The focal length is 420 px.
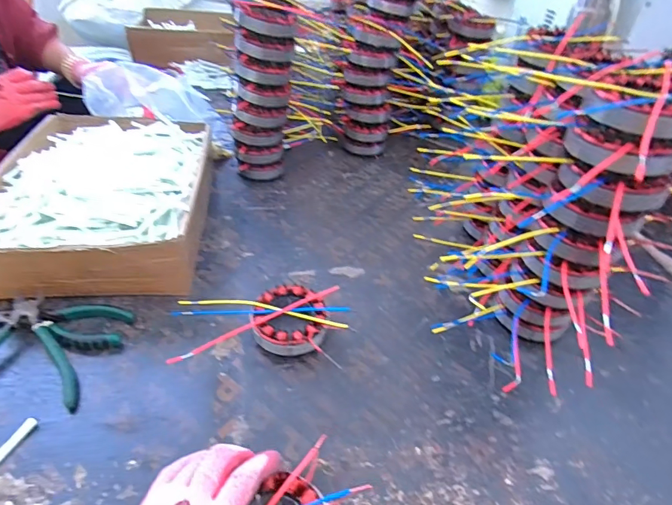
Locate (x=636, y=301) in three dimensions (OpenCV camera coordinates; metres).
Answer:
(0.400, 0.065, 0.560)

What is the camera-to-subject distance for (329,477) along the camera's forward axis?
37.1cm

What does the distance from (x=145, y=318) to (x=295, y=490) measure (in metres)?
0.272

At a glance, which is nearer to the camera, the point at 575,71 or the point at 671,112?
the point at 671,112

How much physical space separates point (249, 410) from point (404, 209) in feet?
1.381

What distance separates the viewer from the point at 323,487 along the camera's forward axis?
364mm

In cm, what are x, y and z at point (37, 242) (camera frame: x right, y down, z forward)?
(-32.5, -1.1, 45.8)

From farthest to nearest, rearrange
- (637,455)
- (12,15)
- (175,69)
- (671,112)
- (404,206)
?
(175,69) → (12,15) → (404,206) → (637,455) → (671,112)

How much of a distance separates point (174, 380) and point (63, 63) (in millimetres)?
791

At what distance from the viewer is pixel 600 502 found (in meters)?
0.375

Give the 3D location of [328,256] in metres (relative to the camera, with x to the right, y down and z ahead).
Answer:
(-0.011, 0.006, 0.599)

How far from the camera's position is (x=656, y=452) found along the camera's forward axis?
41.3cm

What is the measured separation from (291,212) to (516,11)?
2.418 feet

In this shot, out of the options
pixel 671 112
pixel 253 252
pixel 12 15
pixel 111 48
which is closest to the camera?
pixel 671 112

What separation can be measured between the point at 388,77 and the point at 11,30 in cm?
75.5

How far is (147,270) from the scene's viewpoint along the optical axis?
473 millimetres

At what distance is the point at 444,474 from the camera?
0.384m

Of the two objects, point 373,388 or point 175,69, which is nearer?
point 373,388

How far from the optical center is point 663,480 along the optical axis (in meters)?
0.392

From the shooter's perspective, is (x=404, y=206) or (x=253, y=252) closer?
(x=253, y=252)

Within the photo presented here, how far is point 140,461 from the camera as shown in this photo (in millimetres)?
370

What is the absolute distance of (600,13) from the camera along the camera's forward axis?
2.335 ft

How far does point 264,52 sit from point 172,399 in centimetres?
47.5
